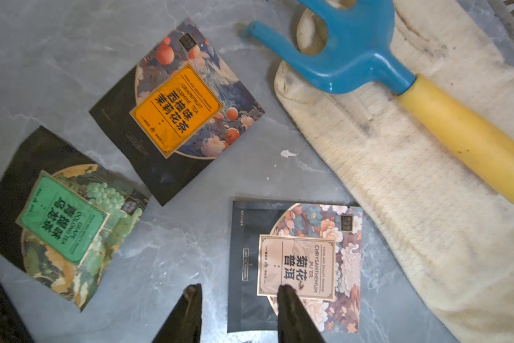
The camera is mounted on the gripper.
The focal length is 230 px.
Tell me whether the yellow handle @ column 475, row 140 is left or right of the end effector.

right

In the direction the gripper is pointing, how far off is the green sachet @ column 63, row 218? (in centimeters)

5.6 cm

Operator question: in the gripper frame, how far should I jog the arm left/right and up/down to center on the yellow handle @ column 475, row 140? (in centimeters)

right: 14.3 cm, up: 3.9 cm

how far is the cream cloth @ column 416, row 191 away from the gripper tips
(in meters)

0.144 m

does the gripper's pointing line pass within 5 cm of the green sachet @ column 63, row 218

no

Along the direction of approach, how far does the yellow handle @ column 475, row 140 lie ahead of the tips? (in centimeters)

6.9 cm

